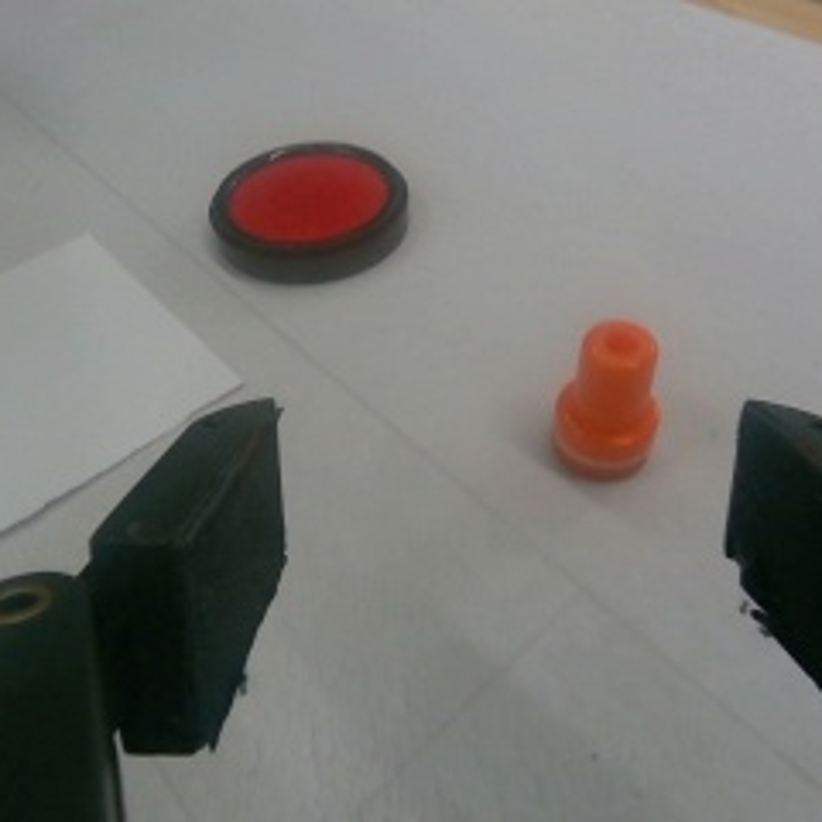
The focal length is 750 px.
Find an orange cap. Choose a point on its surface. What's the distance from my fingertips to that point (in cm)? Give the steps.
Where the fingertips would meet: pixel (499, 453), depth ≈ 11.2 cm
Orange cap: pixel (604, 416), depth ≈ 18.1 cm
Forward = object depth − fingertip depth = 18.1 − 11.2 = 6.9 cm
Right of the fingertips ≈ 3.1 cm
Down from the fingertips ≈ -0.5 cm
Total distance = √(forward² + right² + down²) = √(6.9² + 3.1² + (-0.5)²) = 7.6 cm
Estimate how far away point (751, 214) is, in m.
0.265
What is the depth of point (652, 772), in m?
0.147
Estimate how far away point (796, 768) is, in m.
0.146
